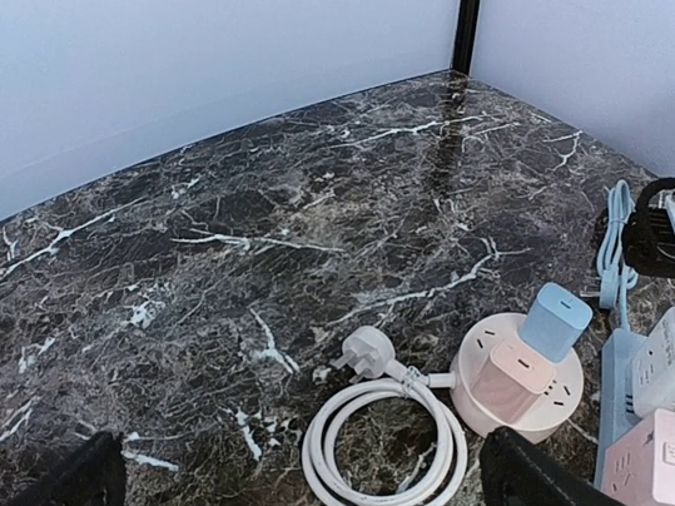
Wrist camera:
the blue power strip @ (616, 416) distance (gripper tips) (inches) = 10.7
